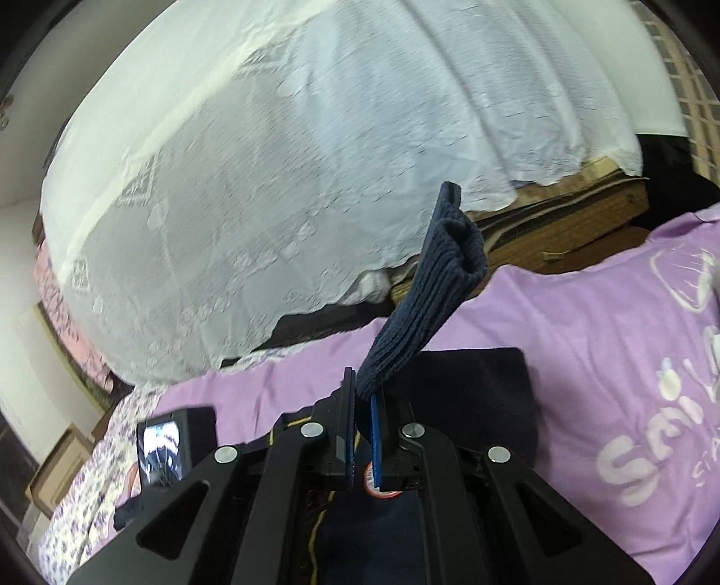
Question: Which has the larger distance to the camera, the spot at (326, 516) or the spot at (386, 236)?
A. the spot at (386, 236) B. the spot at (326, 516)
Answer: A.

Question: Between the spot at (130, 329) and the spot at (372, 74), which is nearer the lens?
A. the spot at (130, 329) B. the spot at (372, 74)
Answer: B.

Question: Given 110 centimetres, is the spot at (423, 236) nearer the camera than that?
A. Yes B. No
Answer: A.

Question: Now find how far the spot at (423, 236) is from the spot at (130, 329).
A. 182 centimetres B. 88 centimetres C. 378 centimetres D. 42 centimetres
Answer: B.

Question: If I'm looking through this camera, how far away is the spot at (382, 240)?
A. 36 centimetres B. 50 centimetres
Answer: B.

Question: Checking: how far is the spot at (272, 76) from my camera right now?
A. 39 centimetres B. 80 centimetres
Answer: A.

